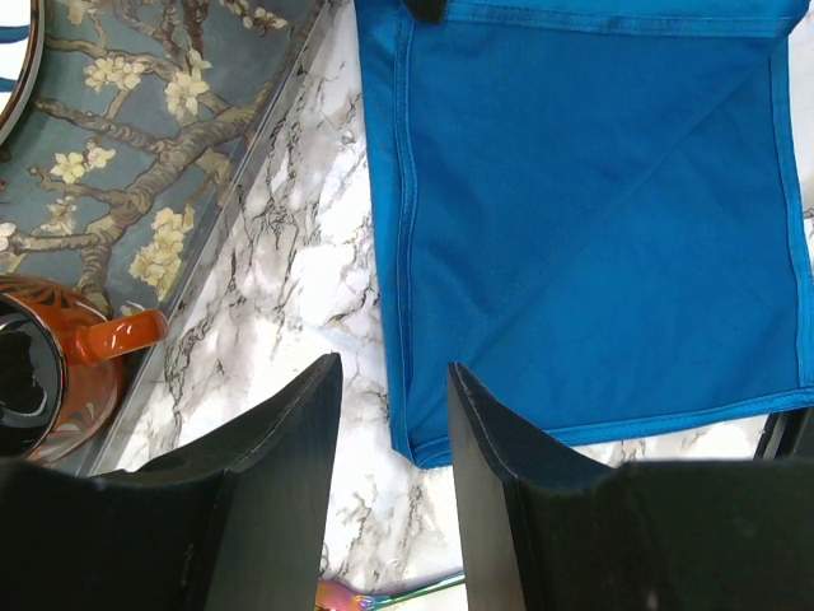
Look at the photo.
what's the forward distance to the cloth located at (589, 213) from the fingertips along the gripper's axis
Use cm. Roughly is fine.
13 cm.
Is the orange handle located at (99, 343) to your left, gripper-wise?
Yes.
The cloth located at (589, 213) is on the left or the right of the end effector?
Right.
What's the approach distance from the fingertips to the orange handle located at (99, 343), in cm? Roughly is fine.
3 cm.
